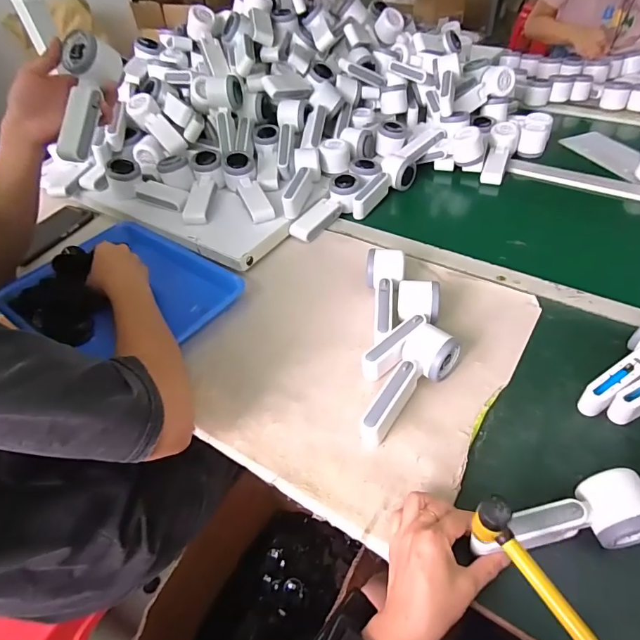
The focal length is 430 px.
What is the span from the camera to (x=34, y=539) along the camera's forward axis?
1.676ft

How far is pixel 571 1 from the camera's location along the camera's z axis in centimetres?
131.0

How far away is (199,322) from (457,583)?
0.45 metres

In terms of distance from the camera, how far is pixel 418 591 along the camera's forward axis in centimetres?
33.0

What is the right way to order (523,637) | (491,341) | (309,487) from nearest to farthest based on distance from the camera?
(523,637)
(309,487)
(491,341)

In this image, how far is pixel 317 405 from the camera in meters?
0.51

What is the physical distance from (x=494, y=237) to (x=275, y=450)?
2.354 feet

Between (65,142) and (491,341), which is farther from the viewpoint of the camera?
(65,142)

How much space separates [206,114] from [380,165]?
377mm

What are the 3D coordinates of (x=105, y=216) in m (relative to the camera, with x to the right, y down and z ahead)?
(-0.415, -0.199, 0.878)

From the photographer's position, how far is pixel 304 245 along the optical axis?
738 millimetres

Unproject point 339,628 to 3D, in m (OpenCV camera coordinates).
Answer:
(0.018, 0.264, 0.354)

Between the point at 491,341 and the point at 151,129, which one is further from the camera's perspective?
the point at 151,129

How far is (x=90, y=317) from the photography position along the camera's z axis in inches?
26.06

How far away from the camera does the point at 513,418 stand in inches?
18.60

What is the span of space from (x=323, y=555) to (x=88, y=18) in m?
2.72

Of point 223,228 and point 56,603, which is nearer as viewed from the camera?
point 56,603

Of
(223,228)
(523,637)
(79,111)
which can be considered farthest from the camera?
(223,228)

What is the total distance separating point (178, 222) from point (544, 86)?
3.070ft

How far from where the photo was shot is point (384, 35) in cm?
102.5

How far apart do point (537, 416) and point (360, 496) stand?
0.739 feet

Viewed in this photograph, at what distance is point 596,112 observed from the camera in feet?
3.41

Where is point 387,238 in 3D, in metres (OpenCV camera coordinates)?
(0.119, -0.140, 0.731)
